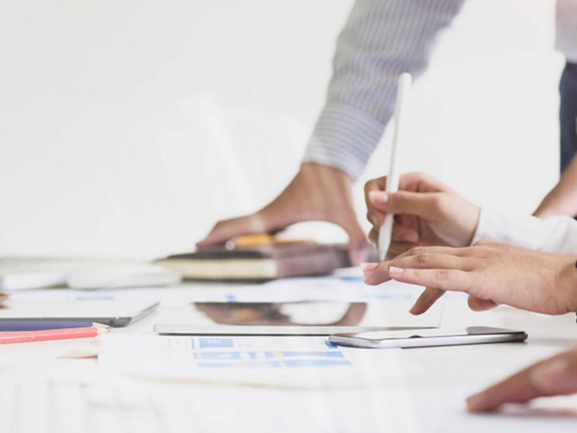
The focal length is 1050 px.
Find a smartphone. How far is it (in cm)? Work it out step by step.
Location: (429, 338)
Endpoints: (330, 340), (526, 335)
Size in pixels = sqrt((526 - 330)^2 + (340 - 335)^2) = 196 px
True size ≈ 13.8 cm
Distance = focal length * true size / size in pixels = 1050 * 13.8 / 196 = 73.9 cm
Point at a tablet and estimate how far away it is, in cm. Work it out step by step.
Location: (292, 319)
Endpoints: (154, 326), (438, 317)
Size in pixels = sqrt((438 - 154)^2 + (326 - 317)^2) = 284 px
True size ≈ 21.8 cm
Distance = focal length * true size / size in pixels = 1050 * 21.8 / 284 = 80.6 cm
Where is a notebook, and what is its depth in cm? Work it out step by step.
Location: (259, 261)
Endpoints: (157, 264), (348, 257)
Size in pixels = sqrt((348 - 157)^2 + (264 - 257)^2) = 191 px
True size ≈ 20.9 cm
Distance = focal length * true size / size in pixels = 1050 * 20.9 / 191 = 114.9 cm
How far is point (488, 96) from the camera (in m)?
1.459
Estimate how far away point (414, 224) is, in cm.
112.4
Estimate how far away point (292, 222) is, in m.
1.355
